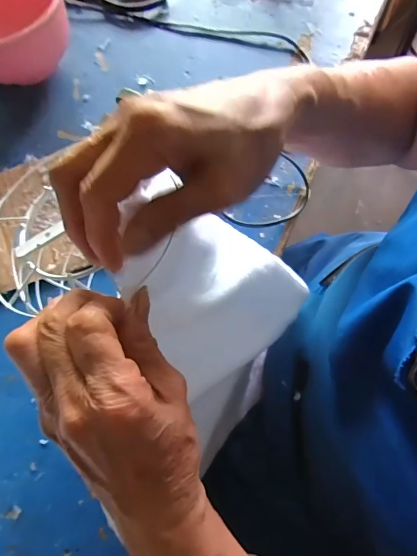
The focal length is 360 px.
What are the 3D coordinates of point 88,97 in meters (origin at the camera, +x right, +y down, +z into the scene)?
(-0.141, -0.215, 0.480)

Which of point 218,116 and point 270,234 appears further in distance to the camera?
point 270,234

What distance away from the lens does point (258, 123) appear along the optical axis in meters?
0.172

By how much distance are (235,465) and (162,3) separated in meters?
0.597

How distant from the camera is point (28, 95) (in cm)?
48.3

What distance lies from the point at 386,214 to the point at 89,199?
116.3 cm

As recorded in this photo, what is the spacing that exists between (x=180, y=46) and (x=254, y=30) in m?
0.099

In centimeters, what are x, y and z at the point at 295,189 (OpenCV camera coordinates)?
(10.0, -9.4, 39.9)

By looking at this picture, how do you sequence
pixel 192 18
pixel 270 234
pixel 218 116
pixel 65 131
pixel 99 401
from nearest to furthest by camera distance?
pixel 99 401
pixel 218 116
pixel 270 234
pixel 65 131
pixel 192 18

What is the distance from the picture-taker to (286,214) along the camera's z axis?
38.9 cm

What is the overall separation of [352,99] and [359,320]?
0.471ft

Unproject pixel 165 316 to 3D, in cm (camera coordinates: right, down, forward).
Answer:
(-2.4, 2.5, 21.3)

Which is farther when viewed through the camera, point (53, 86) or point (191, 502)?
point (53, 86)

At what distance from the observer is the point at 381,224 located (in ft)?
3.801

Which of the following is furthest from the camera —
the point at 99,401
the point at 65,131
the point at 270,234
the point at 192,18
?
the point at 192,18

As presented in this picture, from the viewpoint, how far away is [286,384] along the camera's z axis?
1.044 ft

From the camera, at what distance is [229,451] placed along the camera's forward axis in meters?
0.369

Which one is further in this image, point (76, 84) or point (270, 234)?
point (76, 84)

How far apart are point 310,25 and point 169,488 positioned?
0.570m

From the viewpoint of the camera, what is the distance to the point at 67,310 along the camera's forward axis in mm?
168

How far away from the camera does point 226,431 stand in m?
0.358

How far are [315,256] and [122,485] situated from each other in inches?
14.19

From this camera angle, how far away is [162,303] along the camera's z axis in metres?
0.211
